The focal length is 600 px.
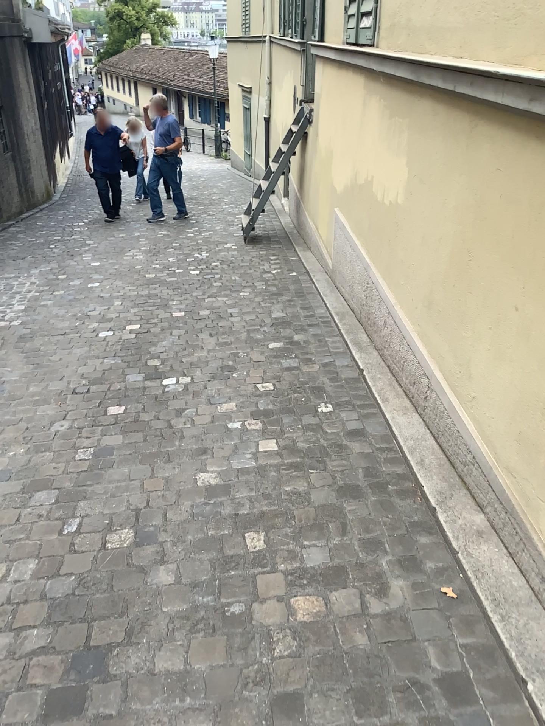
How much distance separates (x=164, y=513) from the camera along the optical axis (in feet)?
7.23

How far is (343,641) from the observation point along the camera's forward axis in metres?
1.63

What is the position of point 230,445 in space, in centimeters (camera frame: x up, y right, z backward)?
(-40, -18, -264)

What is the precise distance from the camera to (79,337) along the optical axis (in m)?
4.07

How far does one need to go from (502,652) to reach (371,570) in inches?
17.4

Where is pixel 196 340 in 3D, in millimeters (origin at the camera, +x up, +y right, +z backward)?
(96, -491, -3926)

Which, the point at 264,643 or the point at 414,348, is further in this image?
the point at 414,348

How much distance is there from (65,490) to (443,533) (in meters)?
1.43

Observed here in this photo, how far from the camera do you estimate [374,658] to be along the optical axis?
157cm

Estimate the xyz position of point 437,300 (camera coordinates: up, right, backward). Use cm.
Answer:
(23, 69, -249)

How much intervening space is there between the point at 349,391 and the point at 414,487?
919 mm

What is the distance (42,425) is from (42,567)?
1.06 m

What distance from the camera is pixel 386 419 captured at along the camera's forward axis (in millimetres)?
2762

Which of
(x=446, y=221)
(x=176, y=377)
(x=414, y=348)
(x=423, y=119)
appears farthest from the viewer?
(x=176, y=377)

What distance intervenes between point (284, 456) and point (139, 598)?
0.90 meters

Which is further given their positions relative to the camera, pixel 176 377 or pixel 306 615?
pixel 176 377

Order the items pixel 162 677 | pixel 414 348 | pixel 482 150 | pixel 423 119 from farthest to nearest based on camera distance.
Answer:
pixel 414 348 → pixel 423 119 → pixel 482 150 → pixel 162 677

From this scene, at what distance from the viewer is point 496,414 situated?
196 centimetres

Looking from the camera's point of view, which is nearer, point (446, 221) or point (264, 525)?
point (264, 525)

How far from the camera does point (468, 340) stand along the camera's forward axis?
85.0 inches

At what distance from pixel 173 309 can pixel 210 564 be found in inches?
114

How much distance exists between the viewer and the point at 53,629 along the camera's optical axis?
1712mm

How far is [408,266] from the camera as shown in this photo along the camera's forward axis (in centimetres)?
290
